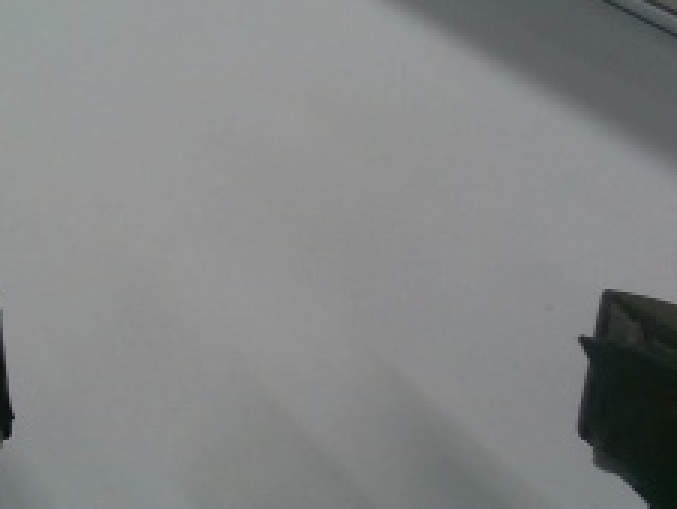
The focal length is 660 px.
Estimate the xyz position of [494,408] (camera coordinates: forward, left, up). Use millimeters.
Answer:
(138, -31, -31)

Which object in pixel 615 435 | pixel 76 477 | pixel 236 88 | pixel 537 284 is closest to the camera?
pixel 615 435

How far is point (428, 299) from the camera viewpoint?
0.151 m

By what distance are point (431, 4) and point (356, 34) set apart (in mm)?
26

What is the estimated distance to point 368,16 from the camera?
0.203 meters

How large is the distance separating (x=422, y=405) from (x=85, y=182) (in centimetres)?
10.1

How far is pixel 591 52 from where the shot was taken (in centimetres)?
19.6

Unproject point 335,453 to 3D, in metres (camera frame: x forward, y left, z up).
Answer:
(0.131, 0.001, -0.040)

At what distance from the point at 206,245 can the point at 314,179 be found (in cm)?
3.3

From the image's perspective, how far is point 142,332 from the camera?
14.3cm

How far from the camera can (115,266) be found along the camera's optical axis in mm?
152

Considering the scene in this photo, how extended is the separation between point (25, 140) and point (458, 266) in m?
0.120

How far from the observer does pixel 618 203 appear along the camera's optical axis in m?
0.168

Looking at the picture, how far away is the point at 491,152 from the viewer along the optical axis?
0.576ft

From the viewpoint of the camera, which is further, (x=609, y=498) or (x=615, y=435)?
(x=609, y=498)

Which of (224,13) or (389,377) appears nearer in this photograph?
(389,377)

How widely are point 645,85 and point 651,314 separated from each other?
122 millimetres

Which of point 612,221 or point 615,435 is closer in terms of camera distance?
point 615,435

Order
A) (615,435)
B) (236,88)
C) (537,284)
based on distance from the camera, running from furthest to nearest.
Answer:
1. (236,88)
2. (537,284)
3. (615,435)

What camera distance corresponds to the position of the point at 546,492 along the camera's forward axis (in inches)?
5.11

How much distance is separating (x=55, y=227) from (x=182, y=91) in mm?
55

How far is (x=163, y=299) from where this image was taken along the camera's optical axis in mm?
148

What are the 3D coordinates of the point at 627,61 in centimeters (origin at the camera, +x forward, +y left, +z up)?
(19.5, -7.7, 5.2)
